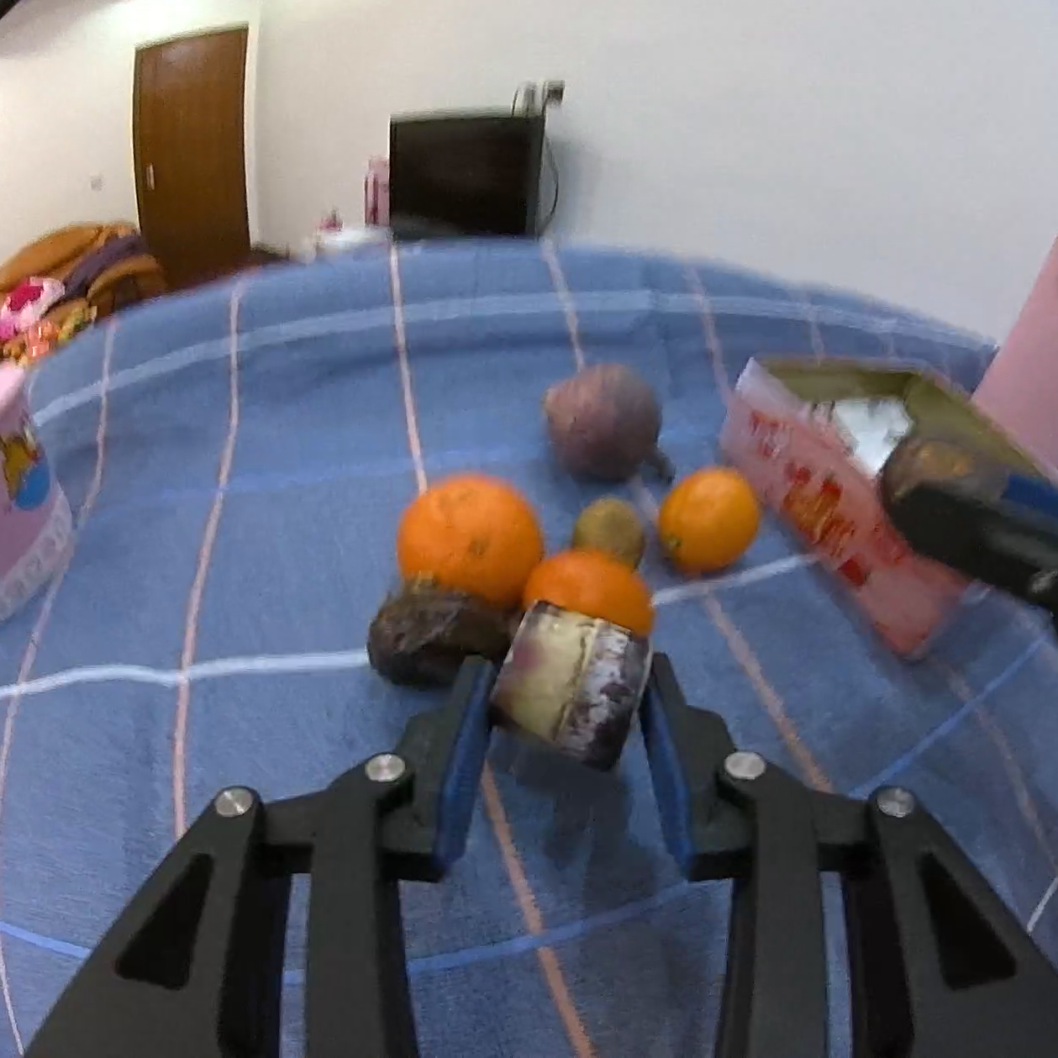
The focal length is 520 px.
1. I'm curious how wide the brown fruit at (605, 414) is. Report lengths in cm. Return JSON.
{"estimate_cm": 4.7}
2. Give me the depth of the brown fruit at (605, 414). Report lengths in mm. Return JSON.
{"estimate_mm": 193}
